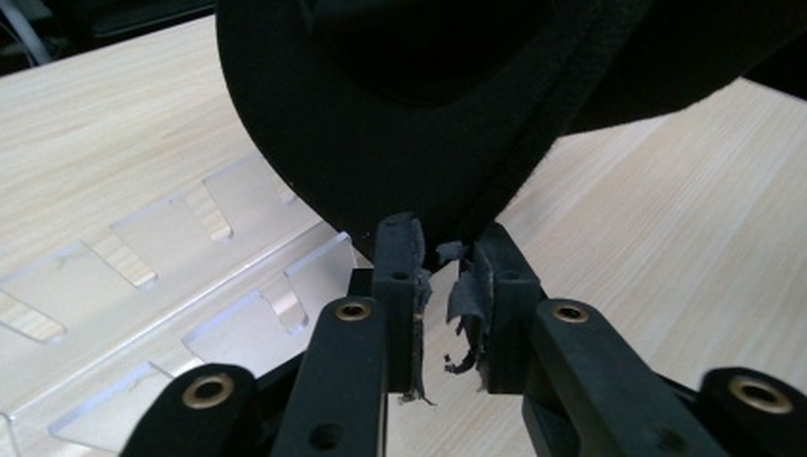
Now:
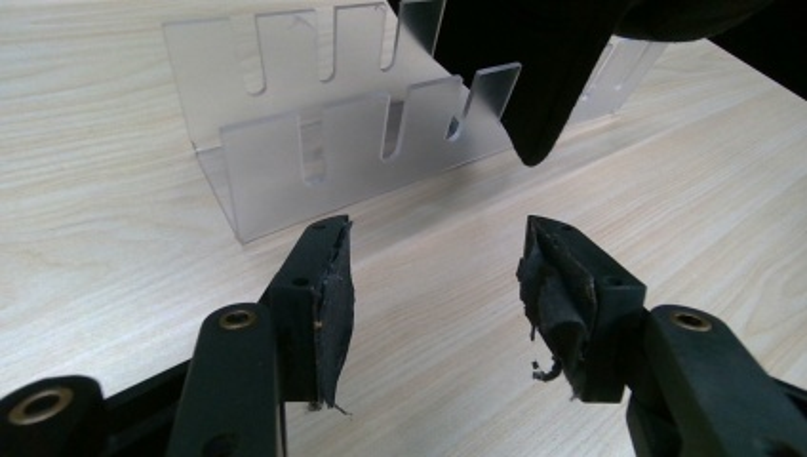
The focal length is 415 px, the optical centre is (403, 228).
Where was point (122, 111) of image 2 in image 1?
out of view
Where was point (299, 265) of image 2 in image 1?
on the gripper
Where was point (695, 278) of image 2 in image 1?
hidden
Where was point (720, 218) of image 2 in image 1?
[668, 292]
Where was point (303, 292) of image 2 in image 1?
on the gripper
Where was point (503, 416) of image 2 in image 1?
out of view
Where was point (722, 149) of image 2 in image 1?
[661, 187]
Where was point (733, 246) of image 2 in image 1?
[688, 331]
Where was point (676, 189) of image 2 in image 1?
[611, 266]
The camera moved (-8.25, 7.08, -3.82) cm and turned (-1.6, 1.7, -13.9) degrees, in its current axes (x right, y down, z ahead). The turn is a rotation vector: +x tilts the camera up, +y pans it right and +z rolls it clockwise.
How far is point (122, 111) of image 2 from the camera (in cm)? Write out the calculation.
Match in image 1: out of view, so can't triangulate
Estimated depth ~ 22.5 cm
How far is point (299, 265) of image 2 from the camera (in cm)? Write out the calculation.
Match in image 1: it moves with the camera, so can't triangulate
Estimated depth ~ 8.1 cm
